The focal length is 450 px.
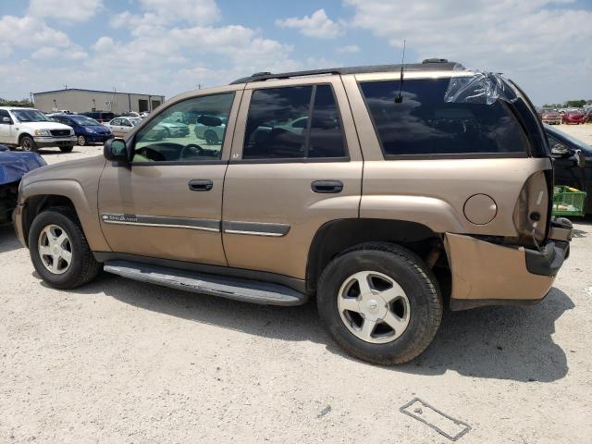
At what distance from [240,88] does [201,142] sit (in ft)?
1.74

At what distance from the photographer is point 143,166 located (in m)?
3.75

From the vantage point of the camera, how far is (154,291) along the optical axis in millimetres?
4328

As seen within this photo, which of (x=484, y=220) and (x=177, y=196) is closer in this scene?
(x=484, y=220)

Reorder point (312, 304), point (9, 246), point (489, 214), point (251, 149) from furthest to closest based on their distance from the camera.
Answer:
point (9, 246)
point (312, 304)
point (251, 149)
point (489, 214)

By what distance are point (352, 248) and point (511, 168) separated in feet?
3.51

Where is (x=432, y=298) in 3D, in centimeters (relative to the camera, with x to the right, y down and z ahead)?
(84, 47, 278)

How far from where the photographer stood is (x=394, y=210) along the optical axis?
9.17ft

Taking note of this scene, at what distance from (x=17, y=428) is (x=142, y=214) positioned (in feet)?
5.84

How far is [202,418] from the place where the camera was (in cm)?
252

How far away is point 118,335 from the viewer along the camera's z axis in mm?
3473

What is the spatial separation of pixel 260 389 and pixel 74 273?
241 cm

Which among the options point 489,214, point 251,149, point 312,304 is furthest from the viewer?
point 312,304

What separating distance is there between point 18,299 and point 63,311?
0.63 meters

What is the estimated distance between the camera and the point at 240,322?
3662 millimetres

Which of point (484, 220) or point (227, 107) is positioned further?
point (227, 107)

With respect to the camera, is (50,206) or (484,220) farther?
(50,206)

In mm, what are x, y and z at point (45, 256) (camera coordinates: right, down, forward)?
(-2424, 336, 4402)

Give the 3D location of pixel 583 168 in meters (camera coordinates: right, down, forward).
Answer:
(4.09, -0.76, 6.47)

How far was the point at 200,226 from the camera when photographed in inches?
138

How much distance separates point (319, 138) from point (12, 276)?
3788 mm

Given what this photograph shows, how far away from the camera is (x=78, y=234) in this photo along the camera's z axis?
4.16m

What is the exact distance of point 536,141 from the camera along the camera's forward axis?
2.70 meters
